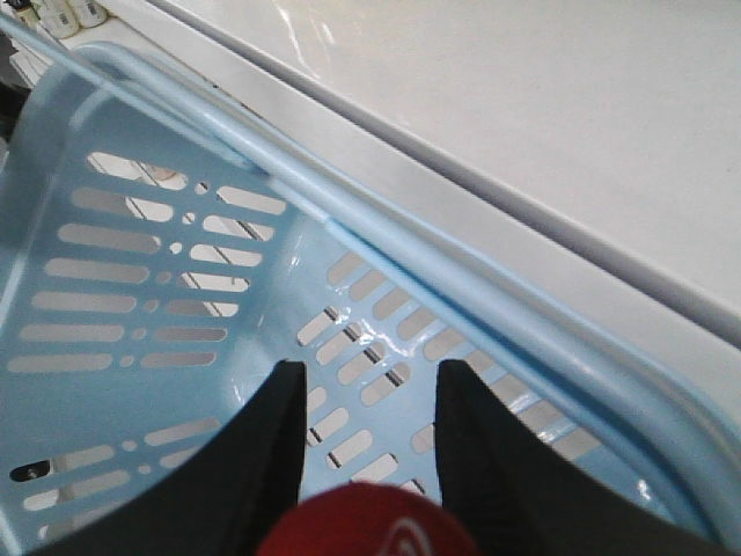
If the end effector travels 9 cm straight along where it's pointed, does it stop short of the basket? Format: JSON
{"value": true}
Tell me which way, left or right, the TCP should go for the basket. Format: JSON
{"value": "left"}
